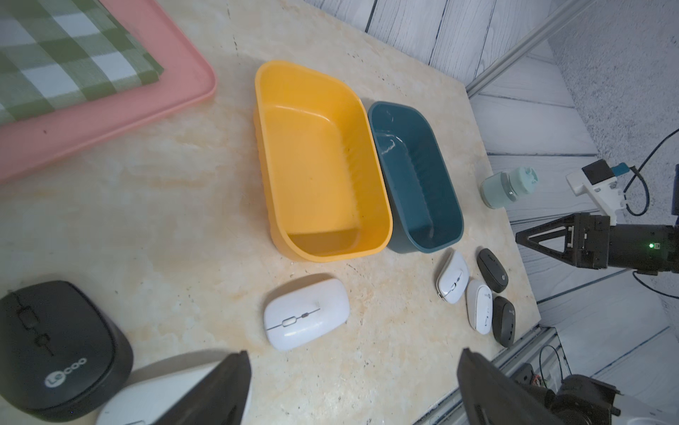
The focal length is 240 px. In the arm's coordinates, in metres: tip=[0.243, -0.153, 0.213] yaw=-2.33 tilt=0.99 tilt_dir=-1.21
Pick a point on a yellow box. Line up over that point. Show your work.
Yellow box: pixel (321, 174)
Going straight down, the gripper lands at: (242, 337)
Gap right in the picture: about 0.079 m
Gap up in the picture: about 0.207 m
Picture right, in the arm's axes = (cos(yaw), sin(yaw)) = (cos(-2.33), sin(-2.33)) = (-0.688, -0.725)
Picture up, in the arm's axes = (-sin(yaw), cos(yaw)) = (0.725, -0.688)
Move = gap right * picture right + gap up * picture up = 0.079 * (-0.688, -0.725) + 0.207 * (0.725, -0.688) = (0.096, -0.200) m
Target = tip + move = (0.243, -0.153) + (0.096, -0.200) = (0.339, -0.353) m
Distance to move = sqrt(0.096^2 + (-0.200)^2) = 0.222 m
Lined up before the move (within 0.02 m)? 0.222 >= 0.02, so no
